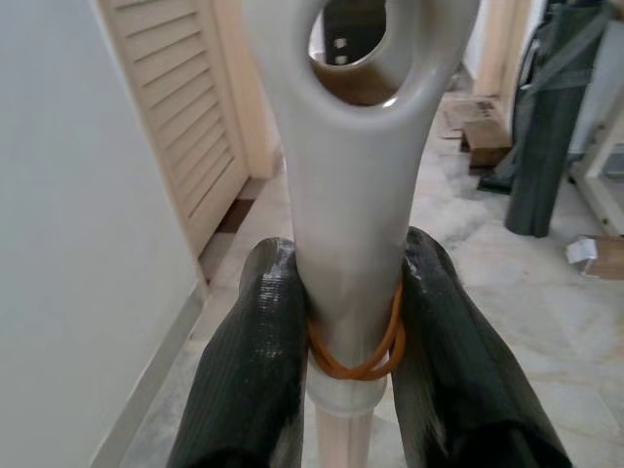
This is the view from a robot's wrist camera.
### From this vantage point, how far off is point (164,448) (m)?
It's about 0.821 m away.

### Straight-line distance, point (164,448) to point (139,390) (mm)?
~128 mm

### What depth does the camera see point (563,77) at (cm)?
Roughly 97.2 cm.

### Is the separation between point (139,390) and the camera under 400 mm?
No.

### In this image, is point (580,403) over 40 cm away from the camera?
Yes.

